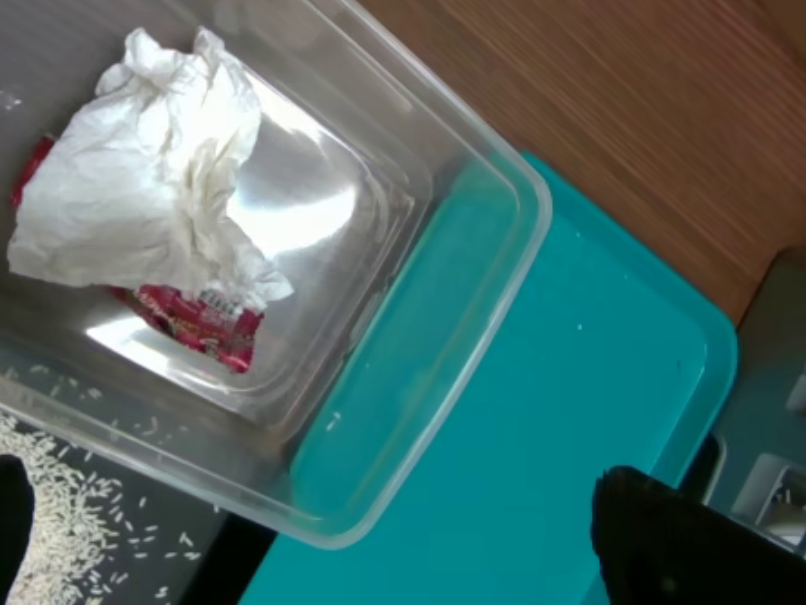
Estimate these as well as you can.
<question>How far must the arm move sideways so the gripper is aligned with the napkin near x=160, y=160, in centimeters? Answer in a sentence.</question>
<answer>Measured left/right from the fingertips, the napkin near x=160, y=160 sits 6.9 centimeters left.</answer>
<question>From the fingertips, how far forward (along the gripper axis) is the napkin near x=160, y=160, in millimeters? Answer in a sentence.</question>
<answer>In the pointing direction, the distance still to close between the jaws and the napkin near x=160, y=160 is 185 millimeters.</answer>
